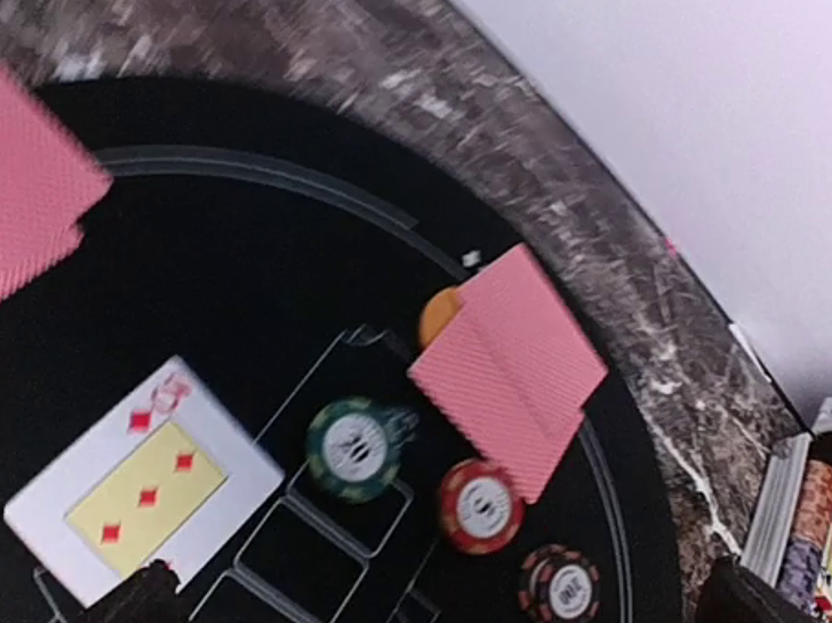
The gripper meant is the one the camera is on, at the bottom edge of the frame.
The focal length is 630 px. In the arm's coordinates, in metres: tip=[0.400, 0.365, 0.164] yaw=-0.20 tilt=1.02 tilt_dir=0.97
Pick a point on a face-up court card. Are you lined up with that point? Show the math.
Face-up court card: pixel (165, 479)
Going straight down, the gripper lands at: (231, 585)
Error right in the image: about -0.028 m
Error up in the image: about 0.036 m
Image right, in the arm's axes = (cos(yaw), sin(yaw)) = (cos(-0.20), sin(-0.20)) = (0.980, -0.199)
Image up, in the arm's axes = (-sin(yaw), cos(yaw)) = (0.199, 0.980)
Move = error right * image right + error up * image up = -0.028 * (0.980, -0.199) + 0.036 * (0.199, 0.980) = (-0.020, 0.041) m
New position = tip + move = (0.400, 0.365) + (-0.020, 0.041) = (0.380, 0.406) m
Distance to move = sqrt((-0.020)^2 + 0.041^2) = 0.046 m
Lined up (within 0.02 m)? 0.046 >= 0.02, so no
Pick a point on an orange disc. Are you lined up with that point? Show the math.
Orange disc: pixel (442, 308)
Going straight down, the gripper lands at: (231, 585)
Error right in the image: about 0.086 m
Error up in the image: about 0.129 m
Image right, in the arm's axes = (cos(yaw), sin(yaw)) = (cos(-0.20), sin(-0.20)) = (0.980, -0.199)
Image up, in the arm's axes = (-sin(yaw), cos(yaw)) = (0.199, 0.980)
Move = error right * image right + error up * image up = 0.086 * (0.980, -0.199) + 0.129 * (0.199, 0.980) = (0.110, 0.109) m
New position = tip + move = (0.400, 0.365) + (0.110, 0.109) = (0.510, 0.474) m
Distance to move = sqrt(0.110^2 + 0.109^2) = 0.155 m
Lined up (within 0.02 m)? 0.155 >= 0.02, so no
